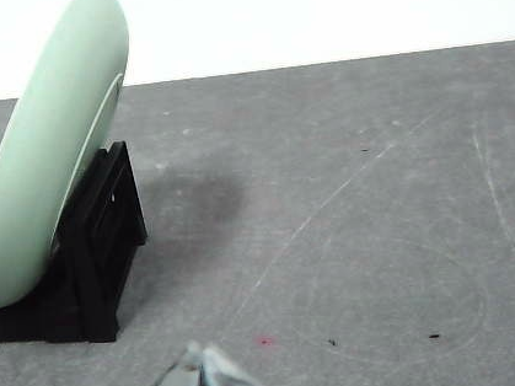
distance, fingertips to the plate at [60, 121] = 16 cm
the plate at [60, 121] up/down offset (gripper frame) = up: 4 cm
